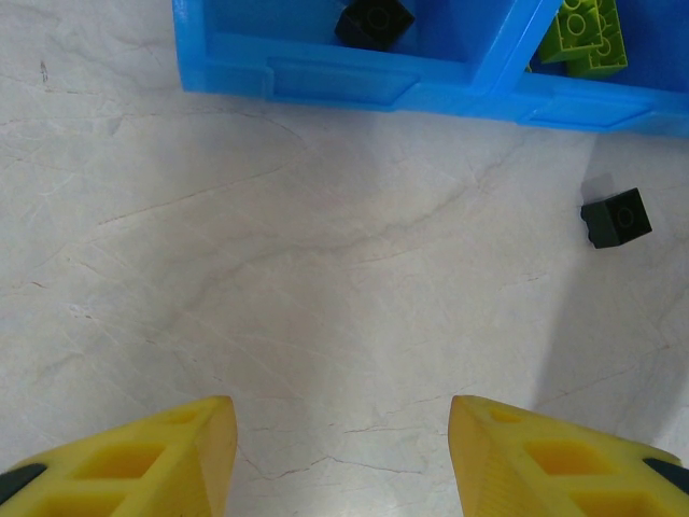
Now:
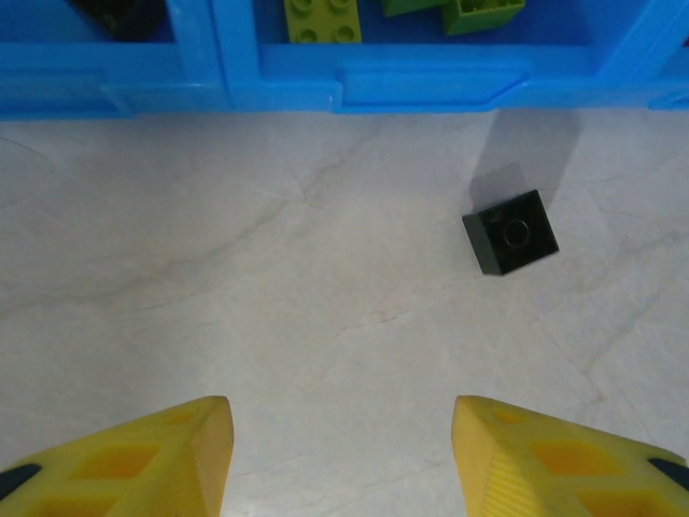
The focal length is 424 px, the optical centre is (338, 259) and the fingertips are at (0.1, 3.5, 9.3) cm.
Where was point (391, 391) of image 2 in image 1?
[535, 334]
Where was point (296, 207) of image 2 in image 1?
[473, 191]
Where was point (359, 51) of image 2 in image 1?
[563, 81]
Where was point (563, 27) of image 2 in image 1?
[667, 80]
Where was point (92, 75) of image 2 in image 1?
[409, 77]
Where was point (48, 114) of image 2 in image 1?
[334, 103]
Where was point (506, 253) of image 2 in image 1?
[620, 230]
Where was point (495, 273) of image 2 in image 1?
[611, 245]
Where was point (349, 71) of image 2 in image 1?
[557, 94]
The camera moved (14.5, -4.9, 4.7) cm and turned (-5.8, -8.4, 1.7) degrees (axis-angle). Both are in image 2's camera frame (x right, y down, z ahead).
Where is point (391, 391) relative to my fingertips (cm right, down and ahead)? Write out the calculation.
Same point in image 1: (535, 334)
Lens distortion: small
Without the rotation = (535, 334) rotated by (5.8, 8.4, -1.7) degrees = (615, 288)
Parallax in x = 615 - 391 = 224 px
Pixels from centre = 615 - 338 = 277 px
Depth = (focal length * move right - pixels from centre * move ahead) / parallax = (424 * 14.5 - 277 * 4.7) / 224 = (6148 - 1301.9) / 224 = 4846.1 / 224 = 21.6 cm
Right of the camera = (x - centre x) * depth / focal length = (391 - 338) * 21.6 / 424 = 2.7 cm
Down from the camera = (y - centre y) * depth / focal length = (391 - 259) * 21.6 / 424 = 6.7 cm
From the fingertips = (right, down, depth) - fingertips = (2.7, 6.7, 21.6) - (0.1, 3.5, 9.3) = (2.6, 3.2, 12.3) cm
Between the fingers? no
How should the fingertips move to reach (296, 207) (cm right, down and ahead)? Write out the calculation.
Same point in image 1: (473, 191)
Lens distortion: small
Without the rotation = (473, 191) rotated by (5.8, 8.4, -1.7) degrees = (547, 135)
Parallax in x = 547 - 296 = 251 px
Pixels from centre = 547 - 338 = 209 px
Depth = (focal length * move right - pixels from centre * move ahead) / parallax = (424 * 14.5 - 209 * 4.7) / 251 = (6148 - 982.3) / 251 = 5165.7 / 251 = 20.6 cm
Right of the camera = (x - centre x) * depth / focal length = (296 - 338) * 20.6 / 424 = -2.0 cm
Down from the camera = (y - centre y) * depth / focal length = (207 - 259) * 20.6 / 424 = -2.5 cm
From the fingertips = (right, down, depth) - fingertips = (-2.0, -2.5, 20.6) - (0.1, 3.5, 9.3) = (-2.1, -6.0, 11.3) cm
Between the fingers? no
